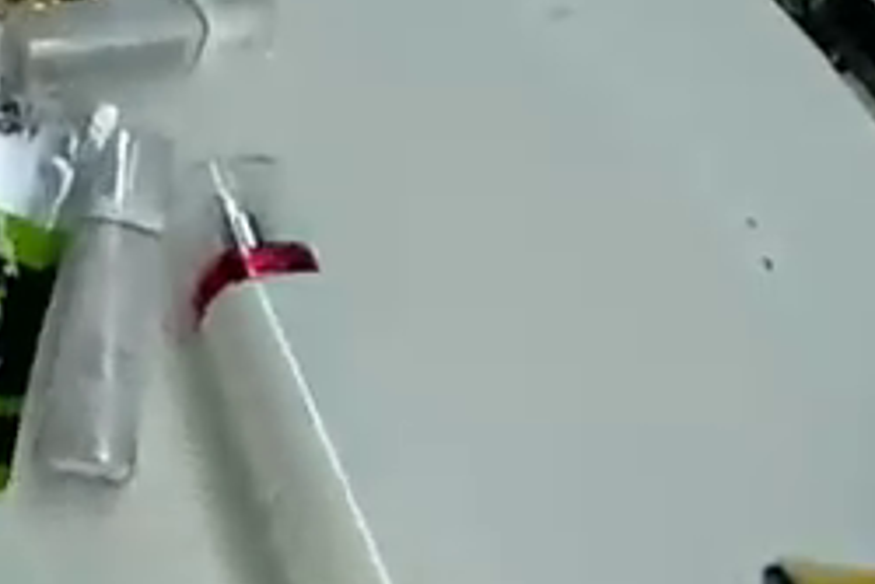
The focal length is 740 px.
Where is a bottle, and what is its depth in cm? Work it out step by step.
Location: (110, 305)
Opposite edges: (59, 294), (162, 313)
Size in pixels = √((162 − 59)² + (313 − 294)²) = 105 px
Physical size ≈ 3.2 cm
Distance = focal length × physical size ÷ size in pixels = 740 × 3.2 ÷ 105 = 22.6 cm
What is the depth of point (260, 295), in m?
0.225
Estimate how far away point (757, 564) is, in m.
0.294
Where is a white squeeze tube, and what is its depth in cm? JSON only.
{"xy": [257, 281], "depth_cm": 22.6}
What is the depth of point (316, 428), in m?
0.215
